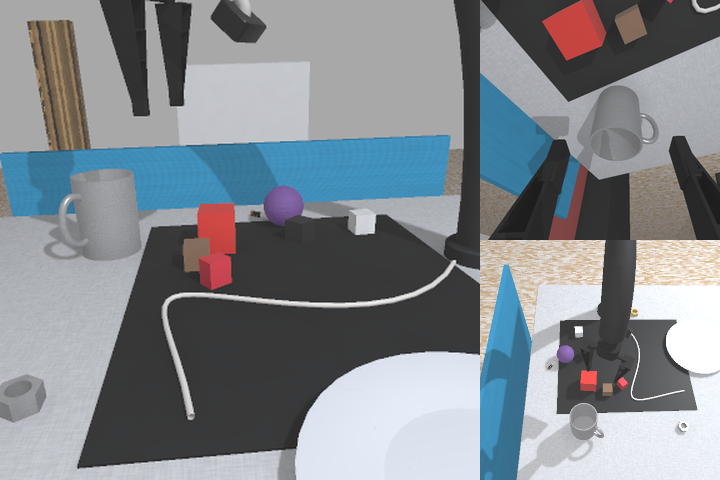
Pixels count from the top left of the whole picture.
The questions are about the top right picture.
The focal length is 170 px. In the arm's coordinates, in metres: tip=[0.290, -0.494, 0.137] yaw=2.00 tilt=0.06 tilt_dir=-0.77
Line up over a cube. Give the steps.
Cube: at (630, 24)
Going straight down, the gripper lands at: (623, 50)
Error right in the image ≈ 0.010 m
Error up in the image ≈ 0.047 m
Image right, in the arm's axes = (cos(yaw), sin(yaw)) = (cos(2.00), sin(2.00)) = (-0.416, 0.909)
Image up, in the arm's axes = (-sin(yaw), cos(yaw)) = (-0.909, -0.416)
Move = error right · image right + error up · image up = 0.010 · (-0.416, 0.909) + 0.047 · (-0.909, -0.416) = (-0.047, -0.010) m
New position = tip + move = (0.290, -0.494) + (-0.047, -0.010) = (0.243, -0.504) m
Length of the move = √((-0.047)² + (-0.010)²) = 0.048 m
Already lined up (within 0.02 m)? 0.048 ≥ 0.02, so no
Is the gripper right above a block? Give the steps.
Block: at (576, 28)
Going straight down, the gripper lands at: (623, 50)
Error right in the image ≈ -0.057 m
Error up in the image ≈ 0.048 m
Image right, in the arm's axes = (cos(yaw), sin(yaw)) = (cos(2.00), sin(2.00)) = (-0.416, 0.909)
Image up, in the arm's axes = (-sin(yaw), cos(yaw)) = (-0.909, -0.416)
Move = error right · image right + error up · image up = -0.057 · (-0.416, 0.909) + 0.048 · (-0.909, -0.416) = (-0.020, -0.072) m
New position = tip + move = (0.290, -0.494) + (-0.020, -0.072) = (0.270, -0.566) m
Length of the move = √((-0.020)² + (-0.072)²) = 0.075 m
Lined up (within 0.02 m)? 0.075 ≥ 0.02, so no
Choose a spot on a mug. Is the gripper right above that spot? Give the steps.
Mug: at (619, 115)
Going straight down, the gripper lands at: (623, 50)
Error right in the image ≈ -0.007 m
Error up in the image ≈ -0.067 m
Image right, in the arm's axes = (cos(yaw), sin(yaw)) = (cos(2.00), sin(2.00)) = (-0.416, 0.909)
Image up, in the arm's axes = (-sin(yaw), cos(yaw)) = (-0.909, -0.416)
Move = error right · image right + error up · image up = -0.007 · (-0.416, 0.909) + (-0.067) · (-0.909, -0.416) = (0.064, 0.022) m
New position = tip + move = (0.290, -0.494) + (0.064, 0.022) = (0.354, -0.472) m
Length of the move = √(0.064² + 0.022²) = 0.068 m
Lined up (within 0.02 m)? 0.068 ≥ 0.02, so no
